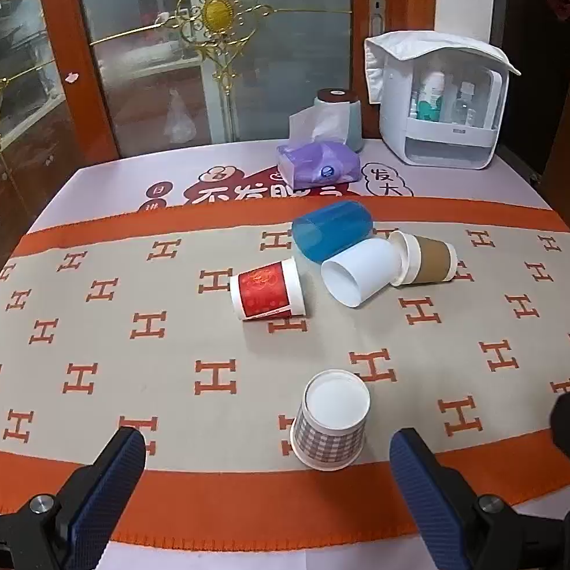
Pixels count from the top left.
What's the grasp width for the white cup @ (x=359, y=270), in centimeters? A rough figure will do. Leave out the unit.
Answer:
6
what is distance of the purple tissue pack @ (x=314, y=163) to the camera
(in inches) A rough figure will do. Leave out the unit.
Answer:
24
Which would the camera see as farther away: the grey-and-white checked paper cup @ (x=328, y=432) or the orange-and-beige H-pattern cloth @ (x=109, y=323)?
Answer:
orange-and-beige H-pattern cloth
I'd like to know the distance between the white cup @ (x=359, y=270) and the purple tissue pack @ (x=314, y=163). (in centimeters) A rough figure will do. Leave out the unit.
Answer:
30
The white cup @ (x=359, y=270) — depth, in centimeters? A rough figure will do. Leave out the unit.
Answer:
42
